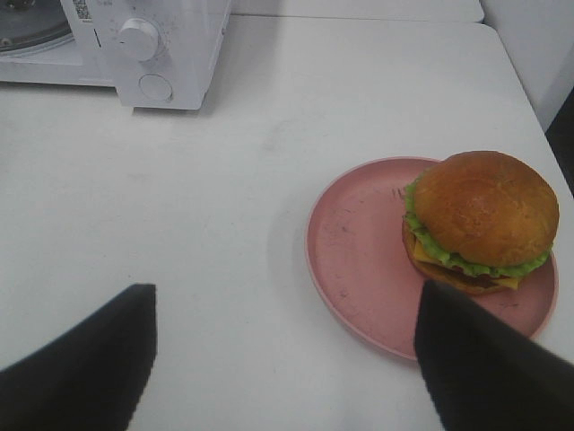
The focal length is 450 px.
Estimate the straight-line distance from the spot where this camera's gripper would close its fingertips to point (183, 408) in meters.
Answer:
0.25

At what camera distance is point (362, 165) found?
446mm

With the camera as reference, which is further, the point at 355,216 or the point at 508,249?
the point at 355,216

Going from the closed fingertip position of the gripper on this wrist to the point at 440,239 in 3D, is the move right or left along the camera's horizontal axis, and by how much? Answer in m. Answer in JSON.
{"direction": "right", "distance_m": 0.118}

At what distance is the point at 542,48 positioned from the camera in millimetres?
551

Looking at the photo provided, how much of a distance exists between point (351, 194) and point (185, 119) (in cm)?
22.5

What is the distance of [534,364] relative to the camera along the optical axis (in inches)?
3.09

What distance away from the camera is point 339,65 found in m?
0.61

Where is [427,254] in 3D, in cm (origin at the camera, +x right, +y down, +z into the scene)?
(11.4, 4.6, 36.3)

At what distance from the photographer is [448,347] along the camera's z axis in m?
0.10

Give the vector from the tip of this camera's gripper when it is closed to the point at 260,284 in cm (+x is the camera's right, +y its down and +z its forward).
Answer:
(-2.3, 4.5, 27.3)

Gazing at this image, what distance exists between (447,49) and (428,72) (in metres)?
0.06

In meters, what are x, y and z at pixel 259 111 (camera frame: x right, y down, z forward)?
(-0.033, -0.105, 0.546)

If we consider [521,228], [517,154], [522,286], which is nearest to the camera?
[521,228]

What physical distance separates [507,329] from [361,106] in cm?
48.5

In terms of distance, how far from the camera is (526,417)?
7.2 centimetres

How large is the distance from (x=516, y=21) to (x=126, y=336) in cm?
68.0

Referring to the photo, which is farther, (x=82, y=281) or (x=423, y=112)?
(x=423, y=112)

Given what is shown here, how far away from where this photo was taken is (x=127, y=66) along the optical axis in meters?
0.48

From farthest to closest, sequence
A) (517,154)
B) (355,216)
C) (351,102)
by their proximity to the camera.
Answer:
1. (351,102)
2. (517,154)
3. (355,216)

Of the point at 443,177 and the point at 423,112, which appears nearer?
the point at 443,177

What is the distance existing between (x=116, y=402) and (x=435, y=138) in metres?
0.48

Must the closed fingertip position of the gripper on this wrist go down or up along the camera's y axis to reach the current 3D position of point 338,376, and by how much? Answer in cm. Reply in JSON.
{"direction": "down", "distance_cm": 10.5}

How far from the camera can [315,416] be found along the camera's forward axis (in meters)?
0.33

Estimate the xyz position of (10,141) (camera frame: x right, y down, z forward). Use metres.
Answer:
(-0.312, -0.063, 0.511)

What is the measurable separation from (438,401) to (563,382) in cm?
4.2

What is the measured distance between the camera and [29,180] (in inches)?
18.58
